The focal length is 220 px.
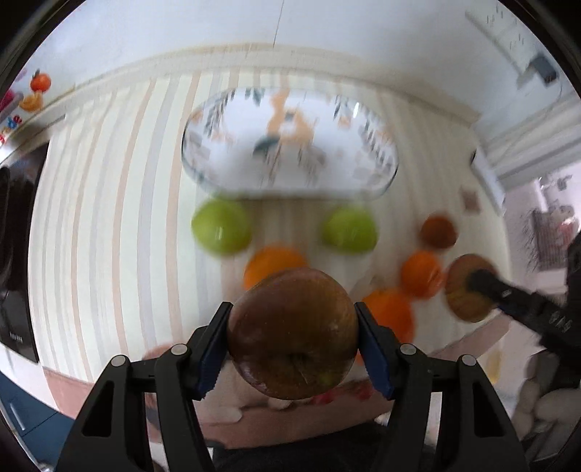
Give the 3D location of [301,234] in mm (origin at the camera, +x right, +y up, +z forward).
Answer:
(11, 15, 275)

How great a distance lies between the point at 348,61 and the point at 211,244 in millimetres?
379

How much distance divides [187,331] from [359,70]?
0.50 meters

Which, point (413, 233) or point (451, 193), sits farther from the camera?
point (451, 193)

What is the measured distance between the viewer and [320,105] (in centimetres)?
29.1

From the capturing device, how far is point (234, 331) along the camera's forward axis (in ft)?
0.29

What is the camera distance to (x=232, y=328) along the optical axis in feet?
0.30

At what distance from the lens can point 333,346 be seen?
8.7cm

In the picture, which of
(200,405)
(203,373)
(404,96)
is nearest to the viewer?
(203,373)

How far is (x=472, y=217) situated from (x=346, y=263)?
1.139 ft

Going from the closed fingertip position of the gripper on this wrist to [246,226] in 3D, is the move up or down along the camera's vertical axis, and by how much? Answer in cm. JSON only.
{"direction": "up", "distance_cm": 5.6}

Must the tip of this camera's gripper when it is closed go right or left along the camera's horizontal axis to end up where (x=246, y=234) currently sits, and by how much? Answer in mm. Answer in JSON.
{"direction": "left", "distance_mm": 49}

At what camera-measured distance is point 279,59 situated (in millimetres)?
274

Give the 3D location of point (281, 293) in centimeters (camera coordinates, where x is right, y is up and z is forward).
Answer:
(-0.4, -1.9, 8.9)

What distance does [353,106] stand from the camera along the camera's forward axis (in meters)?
0.30

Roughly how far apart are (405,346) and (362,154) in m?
0.29

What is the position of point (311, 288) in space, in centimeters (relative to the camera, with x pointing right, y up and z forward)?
(0.8, -1.7, 9.2)

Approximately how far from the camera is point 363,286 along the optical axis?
280 millimetres

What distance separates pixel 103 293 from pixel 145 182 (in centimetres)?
15.8

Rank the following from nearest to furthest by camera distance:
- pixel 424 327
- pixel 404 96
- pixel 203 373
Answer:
pixel 203 373
pixel 424 327
pixel 404 96

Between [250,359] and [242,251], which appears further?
[242,251]

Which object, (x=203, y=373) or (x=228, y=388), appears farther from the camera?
(x=228, y=388)

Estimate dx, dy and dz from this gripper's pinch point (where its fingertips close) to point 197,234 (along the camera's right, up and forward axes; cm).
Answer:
(-9.4, 4.7, 7.6)

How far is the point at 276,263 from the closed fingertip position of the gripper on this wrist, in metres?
0.09

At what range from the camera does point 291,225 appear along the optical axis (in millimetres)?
274

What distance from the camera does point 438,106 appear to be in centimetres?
37.7

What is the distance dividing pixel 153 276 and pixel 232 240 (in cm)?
11.5
